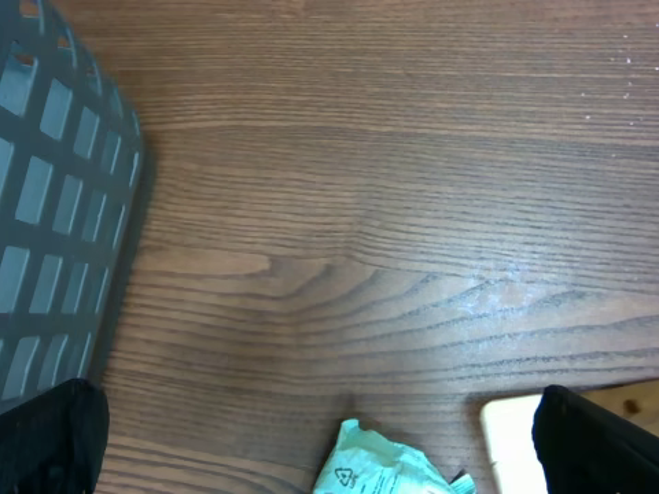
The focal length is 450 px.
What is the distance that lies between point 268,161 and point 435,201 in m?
0.111

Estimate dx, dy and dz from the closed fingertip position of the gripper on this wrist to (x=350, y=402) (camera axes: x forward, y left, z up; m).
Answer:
(0.167, -0.016, -0.058)

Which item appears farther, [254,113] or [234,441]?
[254,113]

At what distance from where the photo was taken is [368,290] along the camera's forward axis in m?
0.273

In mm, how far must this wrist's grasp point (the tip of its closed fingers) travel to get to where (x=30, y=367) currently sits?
159

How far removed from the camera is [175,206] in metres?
0.295

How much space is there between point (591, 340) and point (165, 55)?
1.094 ft

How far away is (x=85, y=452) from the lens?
89 millimetres

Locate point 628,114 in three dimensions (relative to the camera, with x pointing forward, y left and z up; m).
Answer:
(0.275, -0.182, 0.081)

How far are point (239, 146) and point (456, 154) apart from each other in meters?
0.141

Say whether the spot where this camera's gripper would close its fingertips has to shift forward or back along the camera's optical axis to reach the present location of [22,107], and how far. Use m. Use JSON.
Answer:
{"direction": "forward", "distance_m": 0.067}

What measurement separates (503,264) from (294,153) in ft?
0.484

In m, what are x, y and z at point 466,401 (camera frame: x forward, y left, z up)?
(0.256, -0.078, -0.088)

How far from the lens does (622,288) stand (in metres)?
0.258

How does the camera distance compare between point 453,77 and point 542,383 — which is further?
point 453,77

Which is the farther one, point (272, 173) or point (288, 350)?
point (272, 173)

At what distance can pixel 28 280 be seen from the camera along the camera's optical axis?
17.9 centimetres

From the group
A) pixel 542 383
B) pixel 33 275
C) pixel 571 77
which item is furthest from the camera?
pixel 571 77

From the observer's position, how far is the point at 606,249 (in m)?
0.263

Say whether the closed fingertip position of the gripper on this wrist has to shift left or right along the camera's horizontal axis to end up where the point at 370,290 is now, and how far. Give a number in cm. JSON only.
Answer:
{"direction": "right", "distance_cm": 2.8}

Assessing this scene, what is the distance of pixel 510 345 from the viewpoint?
25.9cm

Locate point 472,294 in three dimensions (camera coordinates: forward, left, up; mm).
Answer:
(266, -85, -28)

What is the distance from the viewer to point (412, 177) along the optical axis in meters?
0.282

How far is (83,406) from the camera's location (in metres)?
0.088

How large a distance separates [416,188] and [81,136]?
0.614 ft

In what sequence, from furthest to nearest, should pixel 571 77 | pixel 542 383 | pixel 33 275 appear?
pixel 571 77 > pixel 542 383 > pixel 33 275

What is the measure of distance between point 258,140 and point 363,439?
19.6 cm
